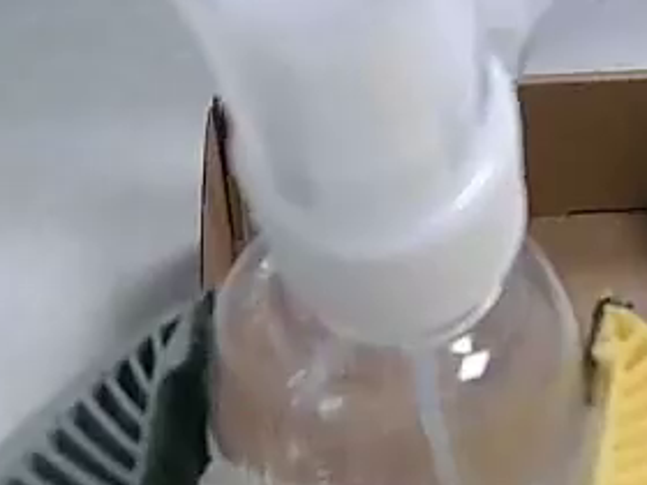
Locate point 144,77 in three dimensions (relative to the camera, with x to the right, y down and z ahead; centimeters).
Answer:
(-6.5, -6.0, 37.8)

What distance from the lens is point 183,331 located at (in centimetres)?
12.5

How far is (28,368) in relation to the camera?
284 millimetres

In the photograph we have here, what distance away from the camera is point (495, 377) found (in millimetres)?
110

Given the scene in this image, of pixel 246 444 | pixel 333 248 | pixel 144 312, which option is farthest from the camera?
pixel 144 312

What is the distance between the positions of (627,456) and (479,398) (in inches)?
0.61

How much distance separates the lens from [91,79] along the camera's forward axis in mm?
379

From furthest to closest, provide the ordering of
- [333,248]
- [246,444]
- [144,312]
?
[144,312]
[246,444]
[333,248]

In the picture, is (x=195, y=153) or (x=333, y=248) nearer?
(x=333, y=248)

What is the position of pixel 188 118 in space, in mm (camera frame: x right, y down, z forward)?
(-47, -43, 359)

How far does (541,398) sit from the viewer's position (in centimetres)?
11.4

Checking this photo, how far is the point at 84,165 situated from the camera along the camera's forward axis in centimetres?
34.5

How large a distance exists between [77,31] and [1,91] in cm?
4.3

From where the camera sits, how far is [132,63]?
0.385m

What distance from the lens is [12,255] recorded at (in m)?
0.315

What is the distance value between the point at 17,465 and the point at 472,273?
4.8 cm

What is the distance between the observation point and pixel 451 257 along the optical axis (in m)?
0.096

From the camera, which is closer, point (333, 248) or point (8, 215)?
point (333, 248)

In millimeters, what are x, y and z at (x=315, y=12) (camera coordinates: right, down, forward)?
(-1, -16, 73)

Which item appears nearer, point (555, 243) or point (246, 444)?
point (246, 444)

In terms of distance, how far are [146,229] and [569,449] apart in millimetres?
221

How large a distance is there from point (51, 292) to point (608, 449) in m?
0.224

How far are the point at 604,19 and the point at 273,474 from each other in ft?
1.061
